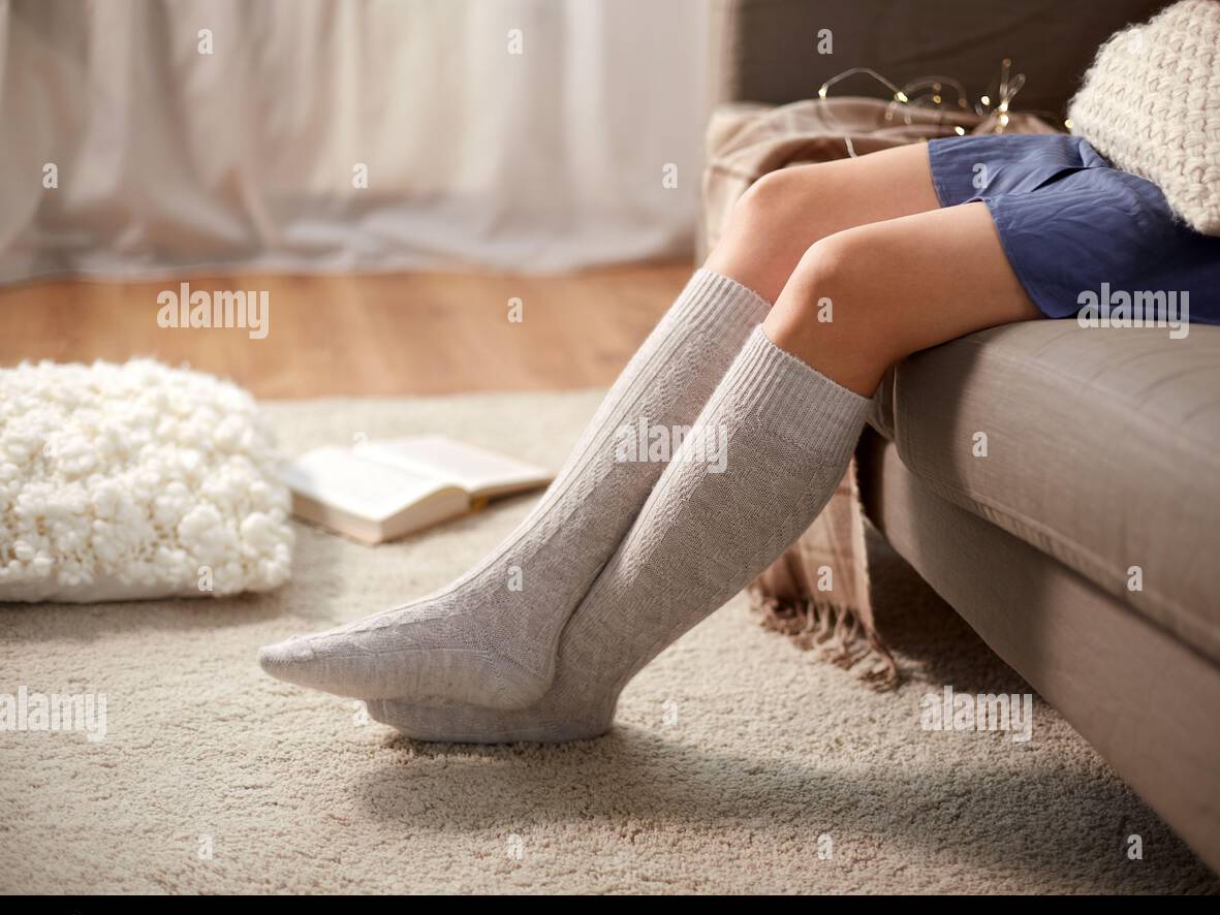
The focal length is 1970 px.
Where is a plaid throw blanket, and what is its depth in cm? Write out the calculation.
Pixel: (841, 528)
Opposite edges: (817, 101), (833, 661)
Apparent span = sqrt((833 - 817)^2 + (661 - 101)^2) = 560 px
True span ≈ 57.5 cm
Distance from the camera = focal length * true span / apparent span = 1970 * 57.5 / 560 = 202.3 cm
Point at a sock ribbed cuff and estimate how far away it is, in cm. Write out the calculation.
Pixel: (796, 398)
Opposite edges: (738, 357), (857, 439)
Apparent span = sqrt((857 - 738)^2 + (439 - 357)^2) = 145 px
True span ≈ 11.6 cm
Distance from the camera = focal length * true span / apparent span = 1970 * 11.6 / 145 = 157.6 cm
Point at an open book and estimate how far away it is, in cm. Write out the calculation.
Pixel: (399, 485)
Opposite edges: (291, 491), (550, 474)
Apparent span = sqrt((550 - 291)^2 + (491 - 474)^2) = 260 px
True span ≈ 29.7 cm
Distance from the camera = focal length * true span / apparent span = 1970 * 29.7 / 260 = 225.0 cm
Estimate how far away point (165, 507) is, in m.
1.95
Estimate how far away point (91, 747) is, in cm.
171.1
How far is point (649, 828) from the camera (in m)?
1.62
